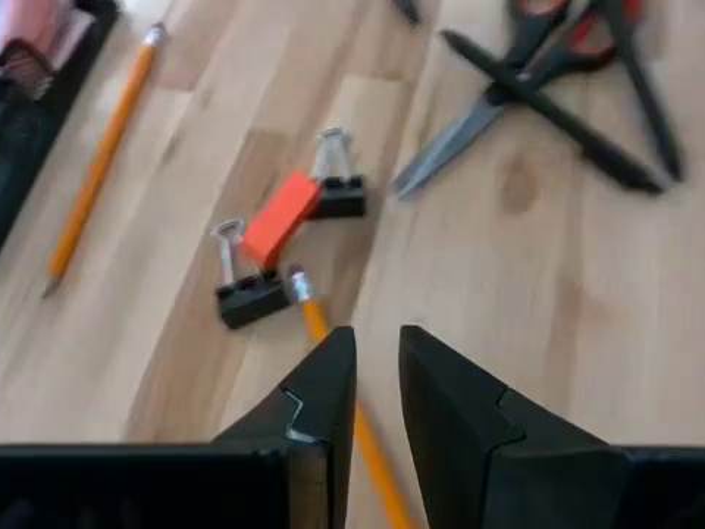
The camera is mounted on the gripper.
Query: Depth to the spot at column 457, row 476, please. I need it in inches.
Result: Depth: 2.8in.
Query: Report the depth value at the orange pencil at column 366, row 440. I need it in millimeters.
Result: The depth is 203mm.
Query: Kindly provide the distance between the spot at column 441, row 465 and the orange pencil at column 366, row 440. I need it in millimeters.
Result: I'd say 134mm.
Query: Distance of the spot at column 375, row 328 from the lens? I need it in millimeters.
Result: Depth: 226mm.
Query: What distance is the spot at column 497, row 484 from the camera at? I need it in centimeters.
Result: 5.7cm.
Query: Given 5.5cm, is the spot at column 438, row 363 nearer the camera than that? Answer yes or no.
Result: No
